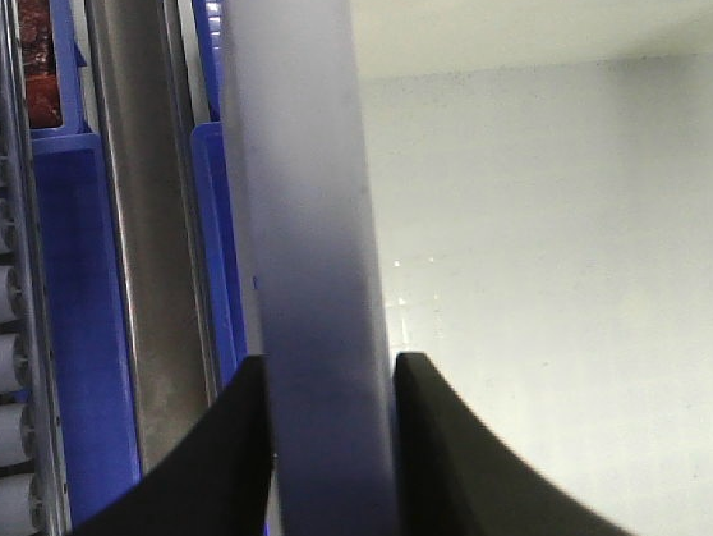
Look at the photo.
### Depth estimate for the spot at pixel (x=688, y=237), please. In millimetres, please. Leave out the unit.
320

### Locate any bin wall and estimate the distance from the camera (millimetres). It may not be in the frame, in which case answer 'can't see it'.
(x=314, y=218), 82mm

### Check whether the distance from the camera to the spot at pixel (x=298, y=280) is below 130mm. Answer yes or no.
Yes.

